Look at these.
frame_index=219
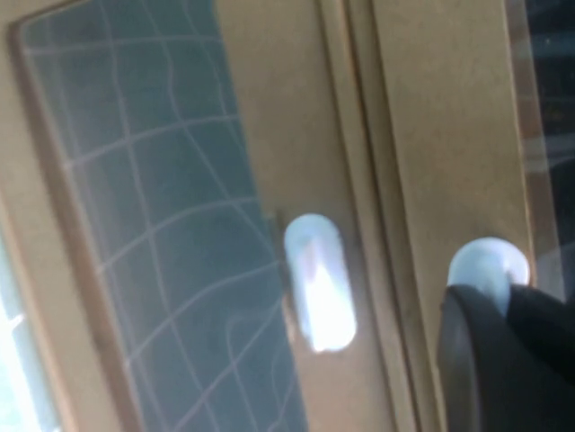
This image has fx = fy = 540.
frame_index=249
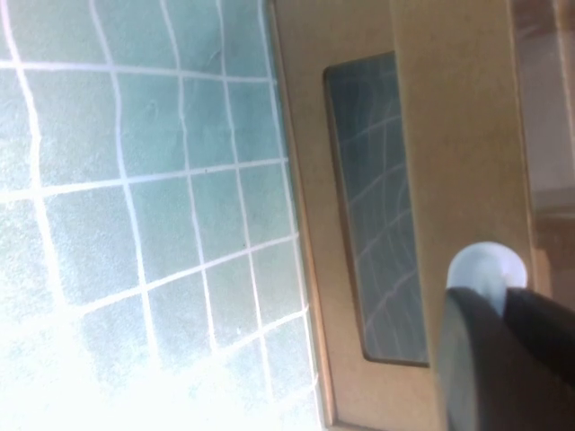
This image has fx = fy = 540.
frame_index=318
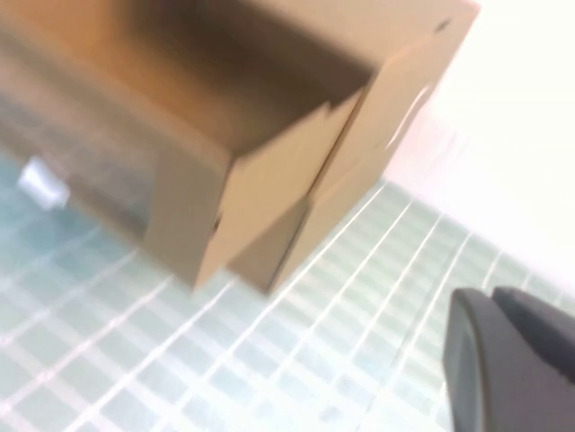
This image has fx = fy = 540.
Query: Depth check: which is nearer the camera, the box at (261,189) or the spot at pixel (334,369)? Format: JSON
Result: {"answer": "box at (261,189)"}
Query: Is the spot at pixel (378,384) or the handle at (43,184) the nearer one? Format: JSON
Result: {"answer": "handle at (43,184)"}
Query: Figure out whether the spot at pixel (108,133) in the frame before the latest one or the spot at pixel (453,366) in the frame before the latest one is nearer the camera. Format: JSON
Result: {"answer": "spot at pixel (453,366) in the frame before the latest one"}
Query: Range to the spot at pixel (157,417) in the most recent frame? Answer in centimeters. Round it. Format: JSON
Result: {"answer_cm": 44}
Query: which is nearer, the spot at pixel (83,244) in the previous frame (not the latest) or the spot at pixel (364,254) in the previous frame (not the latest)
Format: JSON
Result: {"answer": "spot at pixel (83,244) in the previous frame (not the latest)"}
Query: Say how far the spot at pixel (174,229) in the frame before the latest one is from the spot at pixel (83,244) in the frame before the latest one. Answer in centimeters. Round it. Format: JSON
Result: {"answer_cm": 5}
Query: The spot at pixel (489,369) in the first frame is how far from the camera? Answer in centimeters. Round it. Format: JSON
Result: {"answer_cm": 7}
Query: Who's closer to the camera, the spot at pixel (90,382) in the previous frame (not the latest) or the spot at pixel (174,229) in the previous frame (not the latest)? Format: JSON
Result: {"answer": "spot at pixel (90,382) in the previous frame (not the latest)"}
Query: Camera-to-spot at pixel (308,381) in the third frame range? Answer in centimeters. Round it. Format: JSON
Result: {"answer_cm": 52}
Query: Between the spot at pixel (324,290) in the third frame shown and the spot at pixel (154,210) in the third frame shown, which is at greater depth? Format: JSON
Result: {"answer": "spot at pixel (324,290) in the third frame shown"}
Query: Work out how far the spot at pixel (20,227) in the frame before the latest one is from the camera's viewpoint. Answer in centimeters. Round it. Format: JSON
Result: {"answer_cm": 20}
